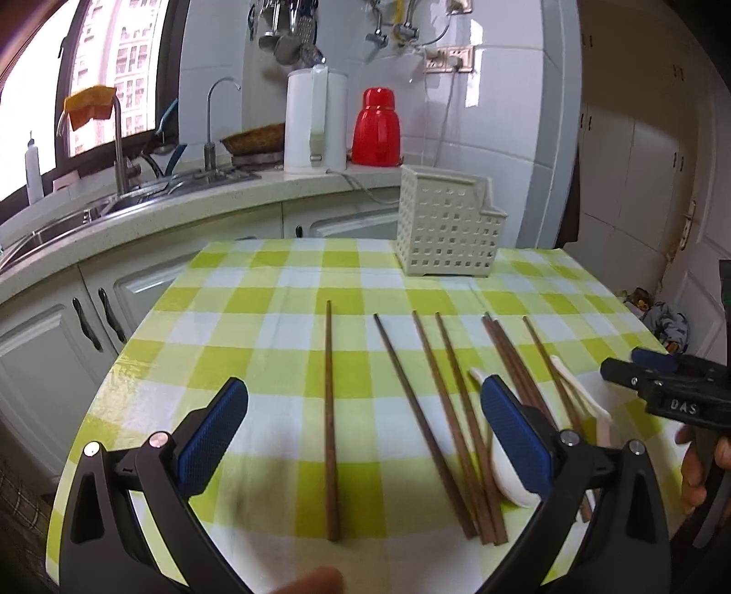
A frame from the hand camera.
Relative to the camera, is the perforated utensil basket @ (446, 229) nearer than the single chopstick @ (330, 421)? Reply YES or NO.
NO.
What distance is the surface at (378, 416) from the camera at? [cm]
21 cm.
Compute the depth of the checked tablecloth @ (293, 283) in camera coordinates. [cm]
36 cm.
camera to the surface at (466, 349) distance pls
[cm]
27 cm.
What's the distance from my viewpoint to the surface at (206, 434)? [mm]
73 mm.
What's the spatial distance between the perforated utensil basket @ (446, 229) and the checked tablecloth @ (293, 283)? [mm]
216 mm.
